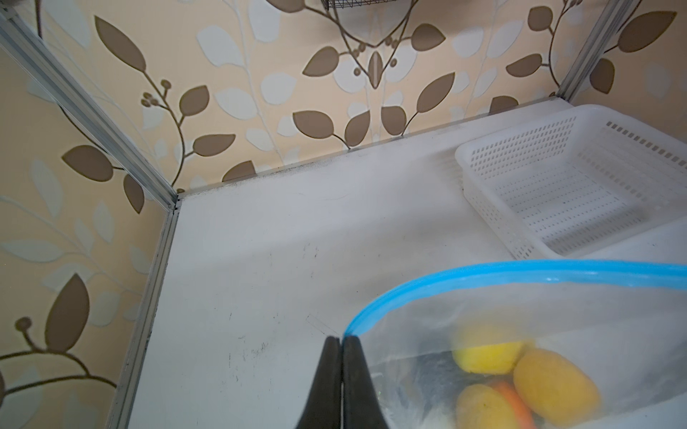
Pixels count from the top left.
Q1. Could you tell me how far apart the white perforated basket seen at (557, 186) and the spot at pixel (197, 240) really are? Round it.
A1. Best guess: 80 cm.

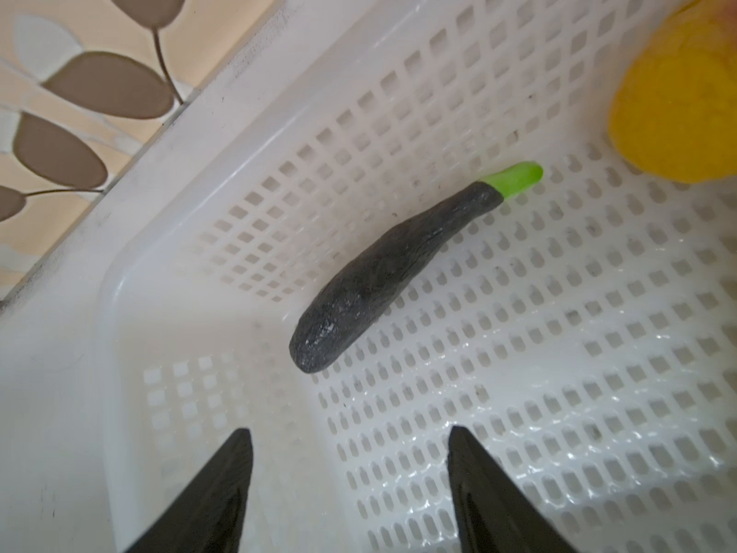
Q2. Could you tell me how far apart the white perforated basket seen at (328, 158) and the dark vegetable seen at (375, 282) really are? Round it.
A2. Best guess: 7 cm.

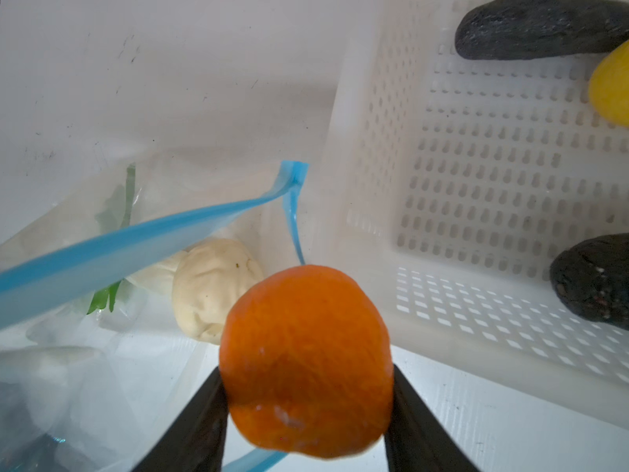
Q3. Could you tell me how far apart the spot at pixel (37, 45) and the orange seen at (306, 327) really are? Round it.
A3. Best guess: 59 cm.

